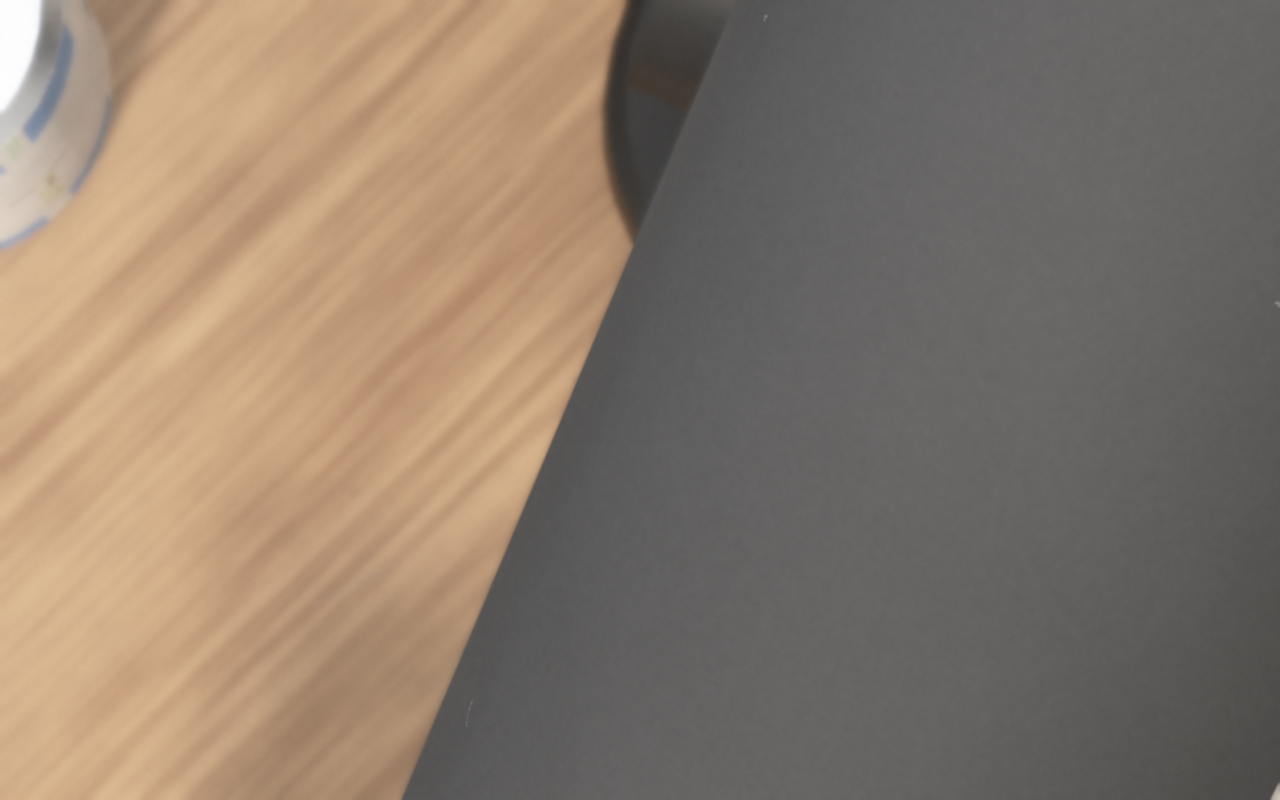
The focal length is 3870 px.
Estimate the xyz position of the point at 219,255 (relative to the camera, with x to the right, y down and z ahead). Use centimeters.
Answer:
(-9.1, -3.1, 83.3)

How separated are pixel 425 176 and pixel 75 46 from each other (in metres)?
0.106

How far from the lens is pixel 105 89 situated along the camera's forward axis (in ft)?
2.681

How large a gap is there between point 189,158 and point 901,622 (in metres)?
0.564

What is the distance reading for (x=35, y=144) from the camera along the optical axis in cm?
75.1

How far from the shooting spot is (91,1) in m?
0.836

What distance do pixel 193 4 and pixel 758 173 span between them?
22.04 inches

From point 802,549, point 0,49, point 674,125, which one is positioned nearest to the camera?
point 802,549

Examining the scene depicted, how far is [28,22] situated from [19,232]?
99 mm

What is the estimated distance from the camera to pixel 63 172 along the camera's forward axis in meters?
0.799

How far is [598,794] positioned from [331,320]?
53.9 centimetres

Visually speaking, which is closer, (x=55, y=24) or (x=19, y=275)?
(x=55, y=24)

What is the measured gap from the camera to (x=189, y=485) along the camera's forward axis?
0.829 metres

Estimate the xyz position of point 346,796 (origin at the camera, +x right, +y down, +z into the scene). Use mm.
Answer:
(-63, 85, 826)

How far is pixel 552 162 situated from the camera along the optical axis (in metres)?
0.838

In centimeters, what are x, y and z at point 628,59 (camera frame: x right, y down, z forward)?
(-0.2, -7.1, 80.5)

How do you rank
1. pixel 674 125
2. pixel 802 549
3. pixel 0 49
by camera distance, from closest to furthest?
pixel 802 549
pixel 0 49
pixel 674 125

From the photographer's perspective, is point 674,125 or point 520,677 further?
point 674,125

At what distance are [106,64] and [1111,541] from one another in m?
0.565

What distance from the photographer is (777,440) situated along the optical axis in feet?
0.947

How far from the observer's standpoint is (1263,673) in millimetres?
295

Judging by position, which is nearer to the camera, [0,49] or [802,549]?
[802,549]

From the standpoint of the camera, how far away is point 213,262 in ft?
2.733
